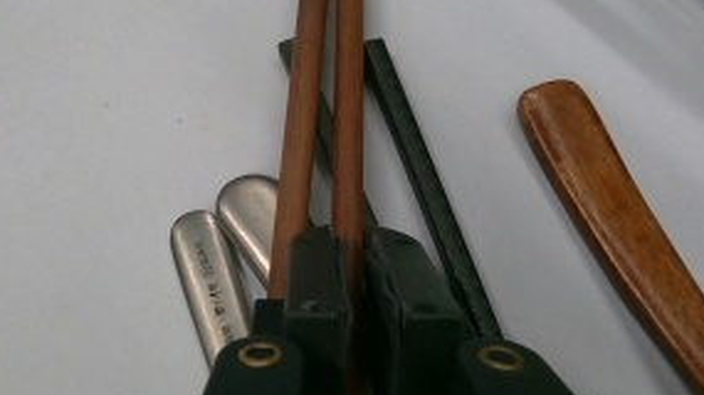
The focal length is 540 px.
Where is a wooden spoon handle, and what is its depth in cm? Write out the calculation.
Location: (623, 230)
Endpoints: (632, 310), (691, 273)
Span in the image = sqrt((691 - 632)**2 + (310 - 273)**2) = 70 px
True span ~ 1.4 cm
Depth = focal length * true span / span in the image = 540 * 1.4 / 70 = 10.8 cm
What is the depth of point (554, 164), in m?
0.122
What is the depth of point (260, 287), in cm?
11.9
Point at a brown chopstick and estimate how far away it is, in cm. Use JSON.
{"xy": [347, 82], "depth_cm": 11.7}
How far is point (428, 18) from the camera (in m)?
0.145
